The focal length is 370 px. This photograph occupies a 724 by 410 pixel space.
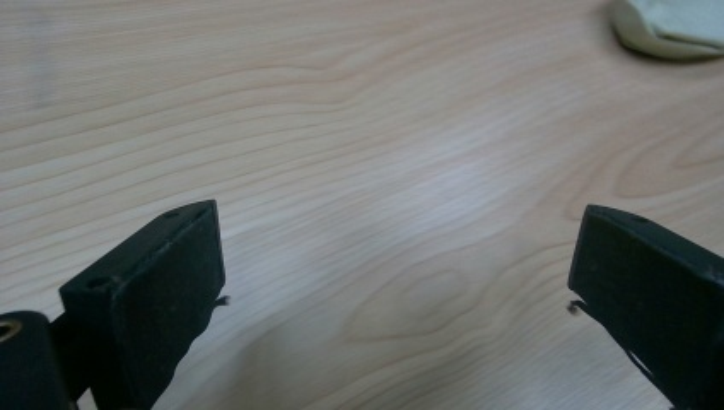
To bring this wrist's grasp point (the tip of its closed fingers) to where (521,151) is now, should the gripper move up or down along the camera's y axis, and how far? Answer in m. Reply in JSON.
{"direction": "up", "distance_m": 0.031}

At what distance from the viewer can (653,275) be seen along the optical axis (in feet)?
0.23

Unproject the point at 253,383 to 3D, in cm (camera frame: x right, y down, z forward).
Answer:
(-3.1, 5.0, 10.4)

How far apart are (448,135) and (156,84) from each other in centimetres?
13.4

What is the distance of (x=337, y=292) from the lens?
0.12 metres

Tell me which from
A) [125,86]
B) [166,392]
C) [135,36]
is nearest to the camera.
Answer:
[166,392]

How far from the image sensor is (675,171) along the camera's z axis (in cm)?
16.4

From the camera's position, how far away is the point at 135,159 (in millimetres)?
144

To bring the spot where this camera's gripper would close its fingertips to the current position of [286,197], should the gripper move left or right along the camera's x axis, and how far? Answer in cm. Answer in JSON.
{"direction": "left", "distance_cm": 3.8}

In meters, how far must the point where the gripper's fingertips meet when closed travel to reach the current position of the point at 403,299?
0.03

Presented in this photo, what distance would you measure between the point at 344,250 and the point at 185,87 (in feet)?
0.36

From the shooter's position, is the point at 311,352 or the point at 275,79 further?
the point at 275,79

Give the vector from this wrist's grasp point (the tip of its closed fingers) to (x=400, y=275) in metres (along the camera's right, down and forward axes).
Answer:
(0.003, 0.016, 0.012)

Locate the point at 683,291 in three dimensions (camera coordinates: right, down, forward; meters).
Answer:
(0.056, 0.015, 0.064)

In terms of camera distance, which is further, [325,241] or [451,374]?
[325,241]

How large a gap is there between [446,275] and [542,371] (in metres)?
0.04

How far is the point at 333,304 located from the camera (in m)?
0.12

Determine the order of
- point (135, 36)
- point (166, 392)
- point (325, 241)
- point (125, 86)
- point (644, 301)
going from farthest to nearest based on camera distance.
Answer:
1. point (135, 36)
2. point (125, 86)
3. point (325, 241)
4. point (166, 392)
5. point (644, 301)

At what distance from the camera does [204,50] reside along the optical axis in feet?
0.61

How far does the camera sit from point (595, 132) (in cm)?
17.4

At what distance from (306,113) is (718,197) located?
0.18m

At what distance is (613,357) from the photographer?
116 millimetres

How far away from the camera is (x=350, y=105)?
0.17m

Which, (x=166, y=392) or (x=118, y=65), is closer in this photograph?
(x=166, y=392)

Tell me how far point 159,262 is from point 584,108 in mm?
197

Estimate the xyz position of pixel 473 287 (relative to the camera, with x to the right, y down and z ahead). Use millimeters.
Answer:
(38, 28, 125)

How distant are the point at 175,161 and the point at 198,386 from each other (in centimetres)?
8.5
